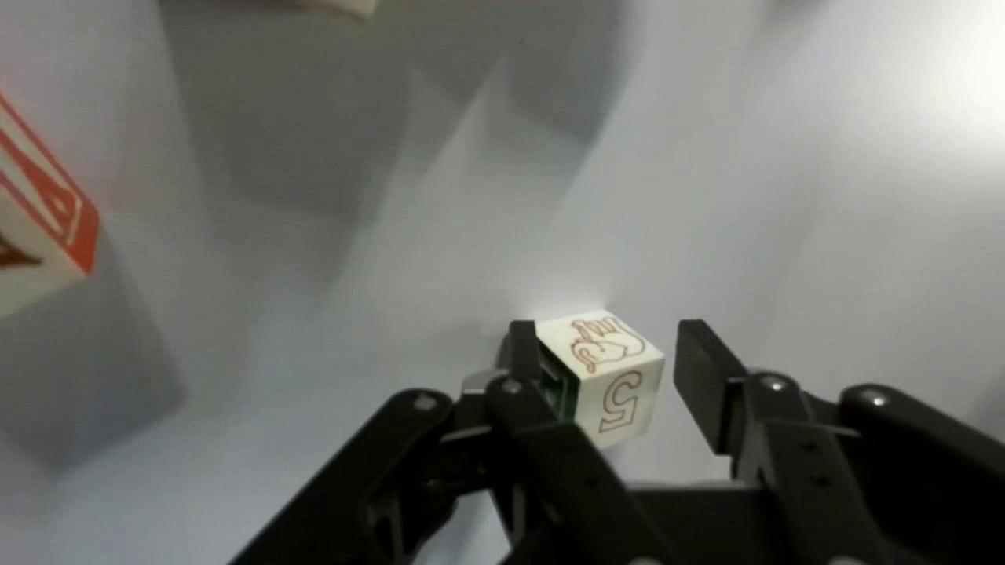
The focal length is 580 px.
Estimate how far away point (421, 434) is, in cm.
10.8
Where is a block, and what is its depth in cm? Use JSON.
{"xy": [601, 362], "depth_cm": 15.2}
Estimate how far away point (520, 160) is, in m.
0.15
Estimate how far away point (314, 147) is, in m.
0.12
